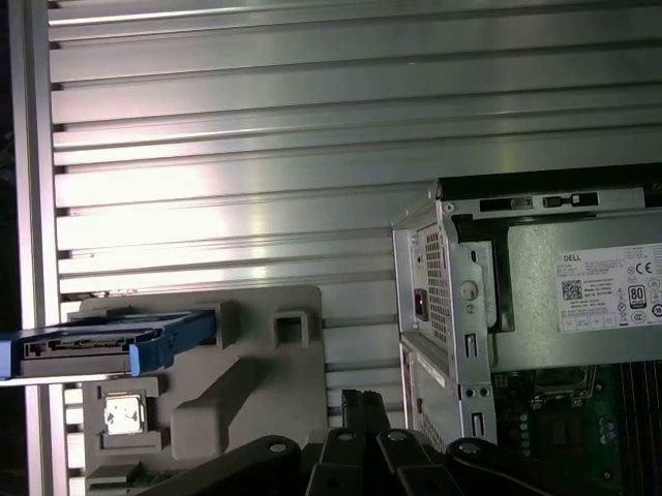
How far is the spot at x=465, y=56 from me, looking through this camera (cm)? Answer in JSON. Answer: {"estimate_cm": 38.0}
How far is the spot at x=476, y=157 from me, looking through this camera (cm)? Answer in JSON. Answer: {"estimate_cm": 37.6}
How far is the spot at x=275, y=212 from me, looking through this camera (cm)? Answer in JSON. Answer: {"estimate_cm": 37.6}
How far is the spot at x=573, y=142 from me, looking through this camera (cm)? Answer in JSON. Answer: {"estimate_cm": 37.6}
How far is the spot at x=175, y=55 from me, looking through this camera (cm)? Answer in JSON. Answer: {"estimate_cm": 38.2}
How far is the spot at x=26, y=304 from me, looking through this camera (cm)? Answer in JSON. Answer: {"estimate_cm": 37.3}
